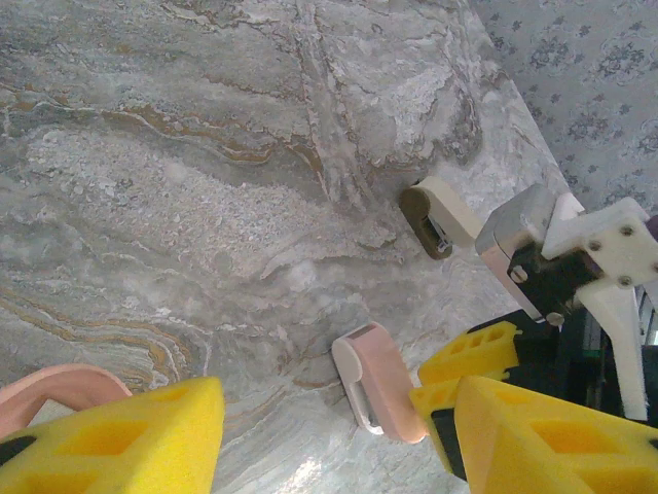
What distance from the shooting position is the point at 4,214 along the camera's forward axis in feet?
0.55

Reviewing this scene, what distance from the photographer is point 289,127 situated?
275 millimetres

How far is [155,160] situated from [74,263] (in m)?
0.07

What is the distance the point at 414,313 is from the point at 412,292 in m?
0.02

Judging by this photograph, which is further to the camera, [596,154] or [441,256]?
[596,154]

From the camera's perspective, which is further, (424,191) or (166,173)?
(424,191)

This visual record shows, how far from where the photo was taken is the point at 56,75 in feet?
0.64

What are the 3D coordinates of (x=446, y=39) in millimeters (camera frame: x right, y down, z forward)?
(127, -234, 451)

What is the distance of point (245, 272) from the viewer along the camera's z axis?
8.91 inches

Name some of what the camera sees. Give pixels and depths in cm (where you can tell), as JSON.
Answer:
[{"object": "tan mini stapler", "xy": [437, 216], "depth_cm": 30.4}, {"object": "tray", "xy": [57, 389]}]

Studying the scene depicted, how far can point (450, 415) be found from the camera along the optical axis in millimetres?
175

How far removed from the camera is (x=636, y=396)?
143mm

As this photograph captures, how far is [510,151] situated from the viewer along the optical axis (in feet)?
1.53

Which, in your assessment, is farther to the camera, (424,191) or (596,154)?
(596,154)

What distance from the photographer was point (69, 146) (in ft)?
0.62

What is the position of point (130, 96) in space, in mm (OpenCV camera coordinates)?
(-110, -81, 215)

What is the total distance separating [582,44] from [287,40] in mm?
436

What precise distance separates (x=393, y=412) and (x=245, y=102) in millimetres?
207
